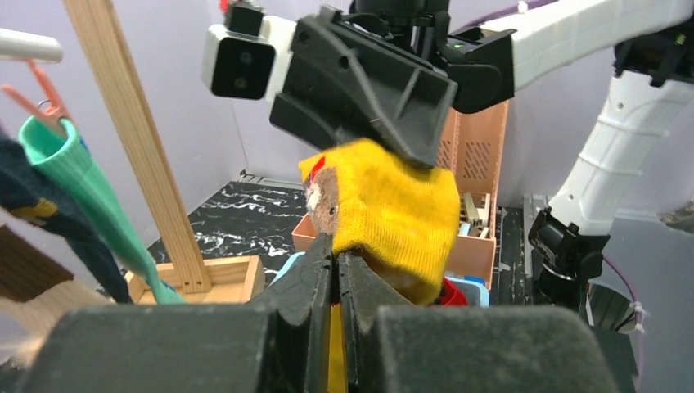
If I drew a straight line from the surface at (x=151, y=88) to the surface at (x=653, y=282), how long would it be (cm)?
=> It's about 98.2 centimetres.
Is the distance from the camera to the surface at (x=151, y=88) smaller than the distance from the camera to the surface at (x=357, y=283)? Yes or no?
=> no
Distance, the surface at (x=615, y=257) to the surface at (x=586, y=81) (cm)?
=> Best guess: 31.7 centimetres.
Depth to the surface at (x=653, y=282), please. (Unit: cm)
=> Looks like 55.6 centimetres.
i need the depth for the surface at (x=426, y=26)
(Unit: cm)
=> Estimated at 27.3 centimetres.
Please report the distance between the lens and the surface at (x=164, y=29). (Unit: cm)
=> Depth: 73.9 centimetres.
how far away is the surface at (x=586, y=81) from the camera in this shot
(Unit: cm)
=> Around 63.2 centimetres.
